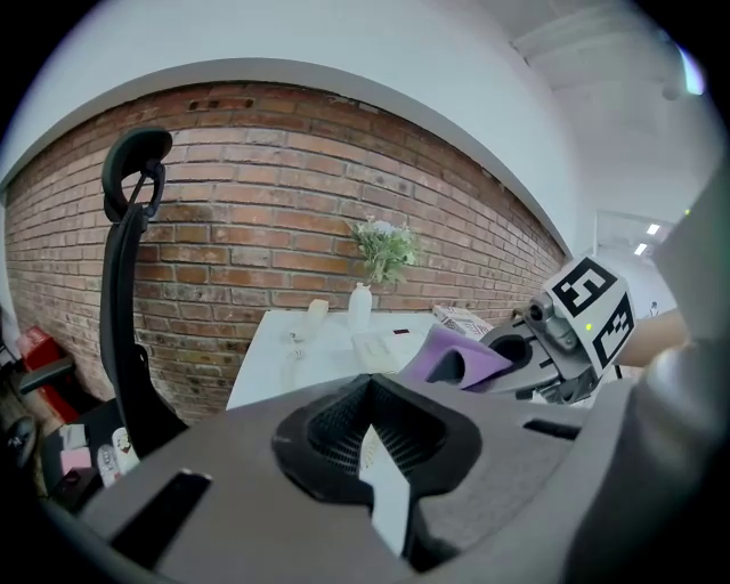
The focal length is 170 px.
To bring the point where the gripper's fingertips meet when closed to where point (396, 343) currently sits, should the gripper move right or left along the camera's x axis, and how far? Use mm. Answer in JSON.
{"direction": "right", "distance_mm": 47}

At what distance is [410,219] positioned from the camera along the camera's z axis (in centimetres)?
57.3

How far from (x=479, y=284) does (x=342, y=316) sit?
28.93 inches

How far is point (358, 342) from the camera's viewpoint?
29.7 centimetres

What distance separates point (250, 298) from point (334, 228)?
0.331 meters

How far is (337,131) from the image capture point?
0.406 meters

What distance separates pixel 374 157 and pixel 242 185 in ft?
1.323

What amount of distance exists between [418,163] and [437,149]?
126mm

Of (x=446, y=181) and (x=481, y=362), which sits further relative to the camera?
(x=446, y=181)

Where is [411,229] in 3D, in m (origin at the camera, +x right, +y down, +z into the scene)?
(0.159, -0.221, 0.586)

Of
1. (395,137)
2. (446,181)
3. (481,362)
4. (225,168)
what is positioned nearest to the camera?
(481,362)

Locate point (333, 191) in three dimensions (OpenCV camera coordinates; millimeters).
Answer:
(-98, -297, 462)

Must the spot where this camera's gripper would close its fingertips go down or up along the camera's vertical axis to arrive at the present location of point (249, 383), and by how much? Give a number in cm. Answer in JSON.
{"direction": "down", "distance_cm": 9.4}

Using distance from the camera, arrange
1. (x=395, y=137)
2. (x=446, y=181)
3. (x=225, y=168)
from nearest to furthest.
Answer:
(x=225, y=168) < (x=395, y=137) < (x=446, y=181)

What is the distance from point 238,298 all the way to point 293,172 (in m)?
0.400

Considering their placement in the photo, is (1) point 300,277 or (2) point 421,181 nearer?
(1) point 300,277

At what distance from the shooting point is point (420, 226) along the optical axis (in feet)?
1.953

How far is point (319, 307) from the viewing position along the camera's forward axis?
483 mm

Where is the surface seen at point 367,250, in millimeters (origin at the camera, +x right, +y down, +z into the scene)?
(3, -116, 479)

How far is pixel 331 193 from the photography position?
46.1 centimetres

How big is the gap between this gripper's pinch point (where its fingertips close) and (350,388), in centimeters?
2.6

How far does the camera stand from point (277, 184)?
40.2cm

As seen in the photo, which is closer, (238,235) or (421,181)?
(238,235)

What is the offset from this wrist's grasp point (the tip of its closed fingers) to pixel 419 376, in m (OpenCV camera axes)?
(0.046, 0.035, 0.053)

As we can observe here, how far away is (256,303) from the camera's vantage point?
47.2 centimetres

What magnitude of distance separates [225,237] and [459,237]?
0.849 meters

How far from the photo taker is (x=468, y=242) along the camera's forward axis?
70.6cm
